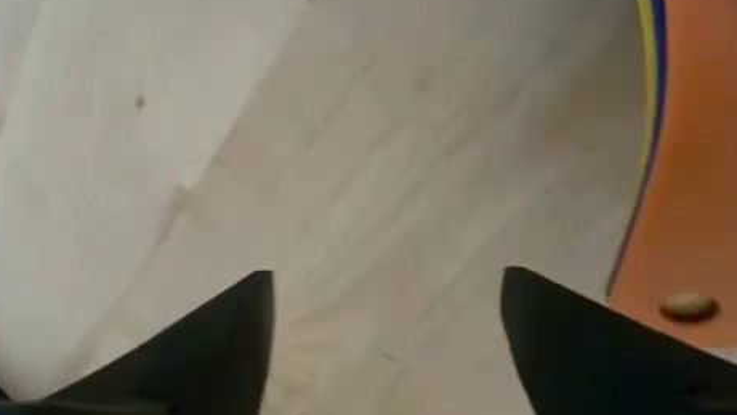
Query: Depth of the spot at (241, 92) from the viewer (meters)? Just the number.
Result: 0.181
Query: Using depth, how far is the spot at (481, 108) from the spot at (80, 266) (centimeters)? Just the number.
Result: 19.7
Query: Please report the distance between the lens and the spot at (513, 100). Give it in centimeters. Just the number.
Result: 15.3
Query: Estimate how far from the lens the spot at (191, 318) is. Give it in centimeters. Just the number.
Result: 8.1
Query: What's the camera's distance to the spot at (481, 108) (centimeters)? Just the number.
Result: 15.6
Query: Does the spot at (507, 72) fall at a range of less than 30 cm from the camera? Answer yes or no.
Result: yes
